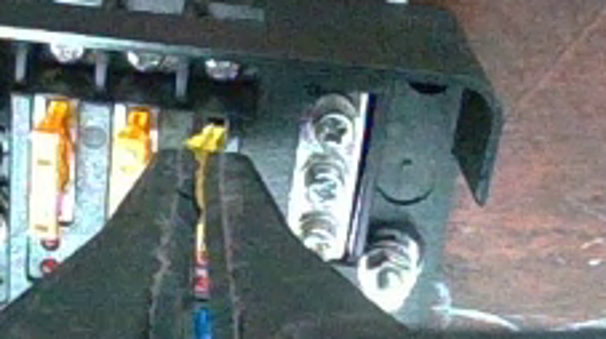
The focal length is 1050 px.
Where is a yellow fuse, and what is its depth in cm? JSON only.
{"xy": [52, 137], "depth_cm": 15.6}
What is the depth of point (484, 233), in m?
0.191
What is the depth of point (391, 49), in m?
0.154
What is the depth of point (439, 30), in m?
0.164
